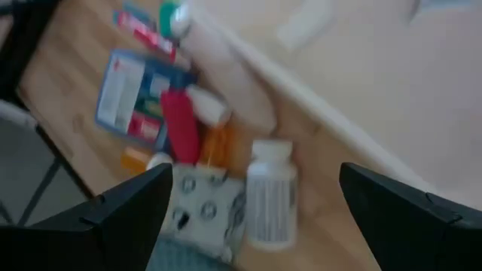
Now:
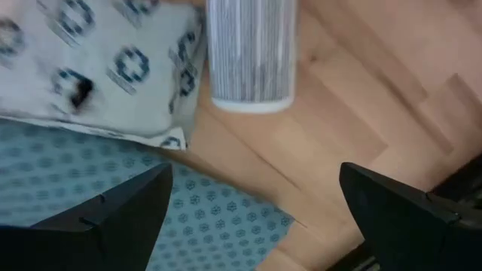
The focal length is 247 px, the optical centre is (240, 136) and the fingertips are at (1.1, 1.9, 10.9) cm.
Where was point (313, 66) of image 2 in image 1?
[317, 218]
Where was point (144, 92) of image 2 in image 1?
[212, 224]
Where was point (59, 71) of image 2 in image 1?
[177, 208]
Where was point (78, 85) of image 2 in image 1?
[183, 216]
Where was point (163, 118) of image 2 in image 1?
[221, 239]
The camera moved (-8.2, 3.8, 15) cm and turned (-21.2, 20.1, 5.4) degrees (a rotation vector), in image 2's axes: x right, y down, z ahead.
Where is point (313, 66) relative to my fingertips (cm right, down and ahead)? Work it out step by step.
Same point in image 1: (317, 218)
Lens distortion: small
Without the rotation = (317, 218) rotated by (21.2, -20.1, -5.4) degrees = (228, 119)
Shift in x = 228 - 313 = -85 px
Pixels from centre = 228 - 240 = -12 px
Depth = (focal length * move right - pixels from centre * move ahead) / shift = (247 * (-8.2) - (-12) * 15) / (-85) = (-2025.4 - (-180)) / (-85) = -1845.4 / (-85) = 21.7 cm
Right of the camera = (x - centre x) * depth / focal length = (313 - 240) * 21.7 / 247 = 6.4 cm
Down from the camera = (y - centre y) * depth / focal length = (66 - 136) * 21.7 / 247 = -6.1 cm
From the fingertips = (right, down, depth) - fingertips = (6.4, -6.1, 21.7) - (1.1, 1.9, 10.9) = (5.3, -8.0, 10.8) cm
If I closed now, would that point be between the fingertips? no
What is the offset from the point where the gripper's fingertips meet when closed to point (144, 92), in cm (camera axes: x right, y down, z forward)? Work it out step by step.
Same point in image 1: (212, 224)
Lens distortion: small
Without the rotation = (212, 224) rotated by (21.2, -20.1, -5.4) degrees = (126, 139)
Shift in y = 139 - 92 = 47 px
Pixels from centre = 139 - 136 = 3 px
Depth = (focal length * move down - pixels from centre * move ahead) / shift = (247 * 3.8 - 3 * 15) / 47 = (938.6 - 45) / 47 = 893.6 / 47 = 19.0 cm
Right of the camera = (x - centre x) * depth / focal length = (144 - 240) * 19.0 / 247 = -7.4 cm
Down from the camera = (y - centre y) * depth / focal length = (92 - 136) * 19.0 / 247 = -3.4 cm
From the fingertips = (right, down, depth) - fingertips = (-7.4, -3.4, 19.0) - (1.1, 1.9, 10.9) = (-8.5, -5.3, 8.1) cm
If I closed now, would that point be between the fingertips? no
